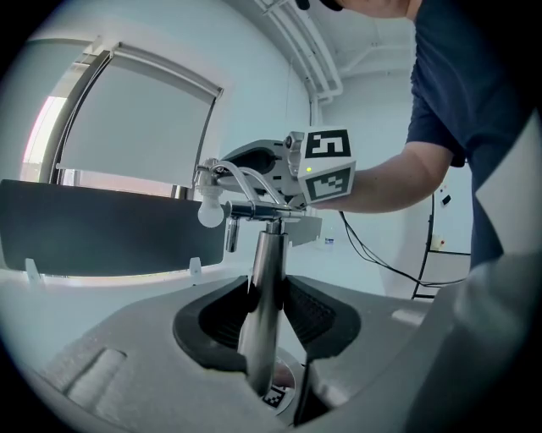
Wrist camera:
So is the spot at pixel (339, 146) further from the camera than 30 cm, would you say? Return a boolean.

false

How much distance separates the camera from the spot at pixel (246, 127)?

65.4 cm

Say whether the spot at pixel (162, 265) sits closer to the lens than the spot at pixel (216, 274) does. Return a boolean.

true

